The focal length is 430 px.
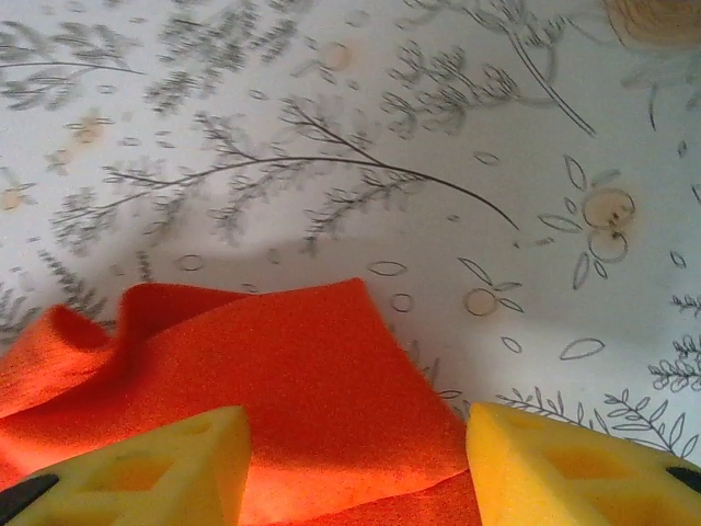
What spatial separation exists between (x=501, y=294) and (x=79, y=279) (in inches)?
5.70

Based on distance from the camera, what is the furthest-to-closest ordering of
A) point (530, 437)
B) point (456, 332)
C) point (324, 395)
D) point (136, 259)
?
point (136, 259), point (456, 332), point (324, 395), point (530, 437)

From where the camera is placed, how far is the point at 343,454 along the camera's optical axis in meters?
0.096

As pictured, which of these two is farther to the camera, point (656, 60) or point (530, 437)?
point (656, 60)

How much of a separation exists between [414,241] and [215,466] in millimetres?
80

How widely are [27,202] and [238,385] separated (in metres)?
0.123

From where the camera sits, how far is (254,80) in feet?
0.466

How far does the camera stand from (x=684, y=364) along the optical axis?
4.32 inches

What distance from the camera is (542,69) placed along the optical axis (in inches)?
4.78

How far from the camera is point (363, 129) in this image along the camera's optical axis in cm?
13.3

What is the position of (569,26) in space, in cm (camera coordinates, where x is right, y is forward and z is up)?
(6.1, 12.0, 6.7)

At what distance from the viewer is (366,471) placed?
3.77 inches

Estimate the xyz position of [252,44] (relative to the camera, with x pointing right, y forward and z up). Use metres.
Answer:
(-0.034, 0.143, 0.073)

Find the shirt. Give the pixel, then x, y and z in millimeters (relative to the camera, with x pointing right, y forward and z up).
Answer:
[296, 373], at (-14, 105, -27)

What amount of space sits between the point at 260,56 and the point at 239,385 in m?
0.106

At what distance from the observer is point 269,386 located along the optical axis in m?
0.104

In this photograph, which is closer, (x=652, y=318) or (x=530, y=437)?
(x=530, y=437)

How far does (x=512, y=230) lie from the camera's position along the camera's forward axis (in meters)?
0.121
